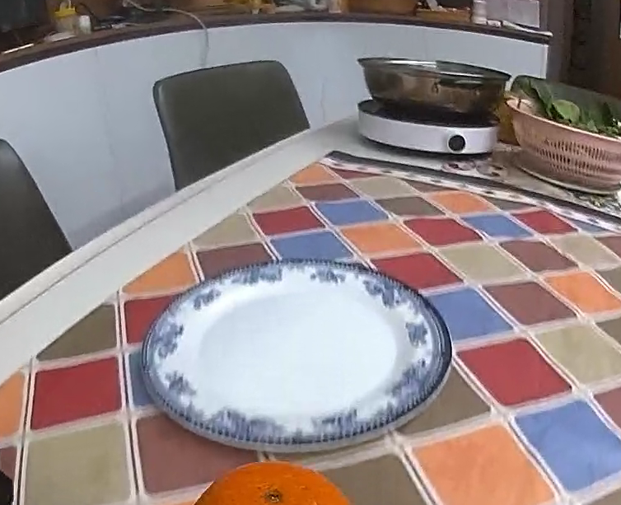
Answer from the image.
(1) Depth of pixel (180,295) from the viewer?
Solution: 0.431 meters
(2) So how far away from us is pixel (355,268) in this picture?
Solution: 0.434 meters
(3) whats closer to the camera pixel (130,281) or pixel (37,24)
Solution: Pixel (130,281)
(4) Depth to pixel (63,21), please.
Solution: 1.279 meters
(5) Any idea how far pixel (10,106) is from pixel (421,23)?
Solution: 1.487 meters
(6) Guess how far pixel (421,23) is from the lens.
Solution: 1.803 meters
